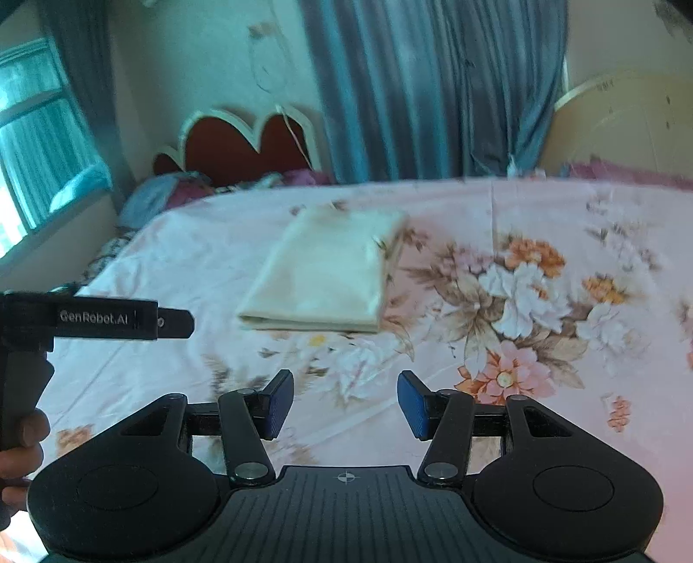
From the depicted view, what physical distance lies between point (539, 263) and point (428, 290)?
16.9cm

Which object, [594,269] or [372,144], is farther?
[372,144]

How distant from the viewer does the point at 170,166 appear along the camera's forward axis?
78.13 inches

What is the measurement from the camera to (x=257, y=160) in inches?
72.13

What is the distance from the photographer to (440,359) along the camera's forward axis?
302 mm

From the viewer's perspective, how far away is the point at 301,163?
1787 mm

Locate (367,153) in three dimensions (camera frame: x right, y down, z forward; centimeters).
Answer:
(11.2, -79.1, 162.1)

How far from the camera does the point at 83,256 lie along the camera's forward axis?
1.573m

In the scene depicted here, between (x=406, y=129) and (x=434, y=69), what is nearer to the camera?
(x=434, y=69)

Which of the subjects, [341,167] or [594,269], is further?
[341,167]

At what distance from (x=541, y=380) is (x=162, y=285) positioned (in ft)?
1.940

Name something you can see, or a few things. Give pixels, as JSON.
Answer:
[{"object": "window", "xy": [39, 139]}]

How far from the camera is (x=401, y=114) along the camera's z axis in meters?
1.465

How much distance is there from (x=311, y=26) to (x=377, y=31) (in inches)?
13.72

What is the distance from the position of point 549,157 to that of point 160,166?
259.4 cm

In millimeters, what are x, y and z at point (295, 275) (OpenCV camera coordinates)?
(-68, -32, 417)

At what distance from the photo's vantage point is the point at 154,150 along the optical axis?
1.963m

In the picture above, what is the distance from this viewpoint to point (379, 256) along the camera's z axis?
0.413 meters
